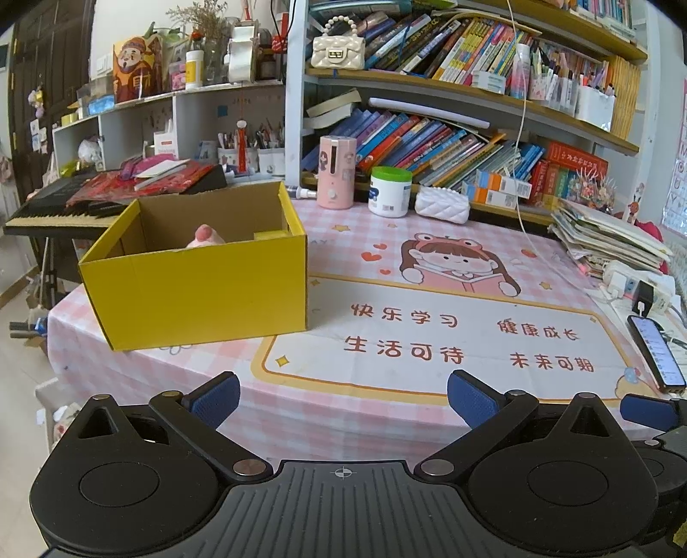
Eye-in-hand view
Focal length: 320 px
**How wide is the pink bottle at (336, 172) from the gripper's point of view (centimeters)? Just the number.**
8.1

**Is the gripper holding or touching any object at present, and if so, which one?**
The gripper is not holding or touching anything.

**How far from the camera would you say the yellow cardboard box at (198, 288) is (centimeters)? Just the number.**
28.9

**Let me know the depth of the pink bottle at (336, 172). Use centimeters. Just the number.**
65.9

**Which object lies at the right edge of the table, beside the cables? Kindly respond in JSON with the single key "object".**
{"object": "smartphone"}

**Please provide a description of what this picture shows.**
A robot gripper faces a desk covered with a pink checked cloth, which holds various items in front of shelves filled with books, with a keyboard instrument to the left.

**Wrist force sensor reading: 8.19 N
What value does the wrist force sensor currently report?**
It reports 8.19 N.

